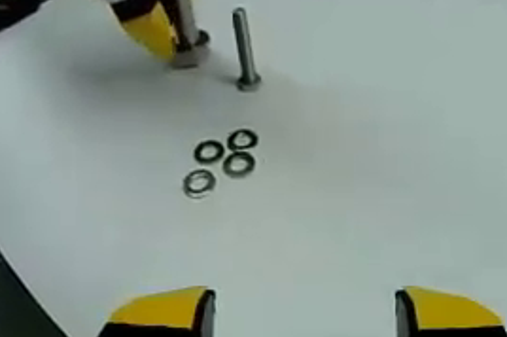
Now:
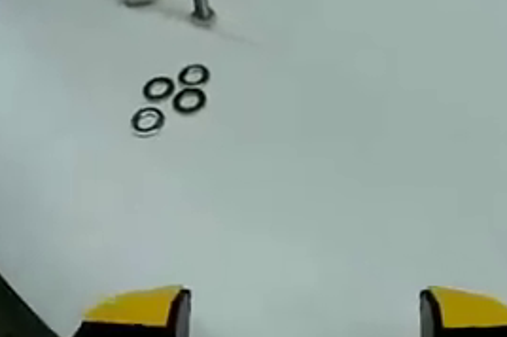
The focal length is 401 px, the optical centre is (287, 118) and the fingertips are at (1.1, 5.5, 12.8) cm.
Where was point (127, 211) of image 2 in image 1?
[177, 265]
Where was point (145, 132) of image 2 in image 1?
[196, 193]
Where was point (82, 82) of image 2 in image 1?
[133, 142]
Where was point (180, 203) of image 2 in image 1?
[229, 259]
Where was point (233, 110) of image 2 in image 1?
[280, 172]
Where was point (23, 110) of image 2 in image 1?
[74, 166]
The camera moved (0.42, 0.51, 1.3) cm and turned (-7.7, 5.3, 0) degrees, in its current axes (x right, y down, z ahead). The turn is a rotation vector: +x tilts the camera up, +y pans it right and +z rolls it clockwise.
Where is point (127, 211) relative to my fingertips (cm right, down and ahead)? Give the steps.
Match in image 1: (177, 265)
Lens distortion: too large to triangulate
Estimated depth ≈ 17.5 cm
Right of the camera ≈ -7.6 cm
Down from the camera ≈ 4.4 cm
Offset = (right, down, depth) − fingertips = (-7.6, 4.4, 17.5) − (1.1, 5.5, 12.8) = (-8.7, -1.1, 4.7) cm
Between the fingers? no
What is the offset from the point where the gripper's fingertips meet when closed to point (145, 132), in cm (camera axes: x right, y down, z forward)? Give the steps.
Match in image 1: (196, 193)
Lens distortion: too large to triangulate
Estimated depth ≈ 20.5 cm
Right of the camera ≈ -7.6 cm
Down from the camera ≈ 0.8 cm
Offset = (right, down, depth) − fingertips = (-7.6, 0.8, 20.5) − (1.1, 5.5, 12.8) = (-8.7, -4.7, 7.7) cm
Between the fingers? no
